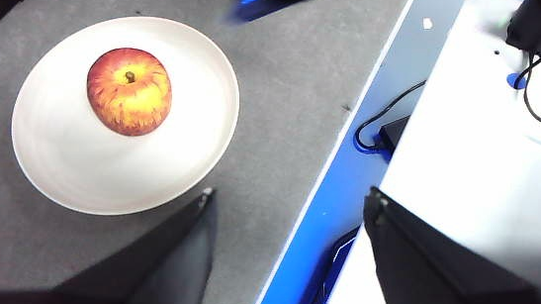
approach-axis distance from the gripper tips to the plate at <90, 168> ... 24.5 centimetres
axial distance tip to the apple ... 24.9 centimetres
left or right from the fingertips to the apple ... left
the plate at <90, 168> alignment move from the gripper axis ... left by 18.0 centimetres / down by 11.7 centimetres
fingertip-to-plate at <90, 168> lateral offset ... left by 18.0 centimetres
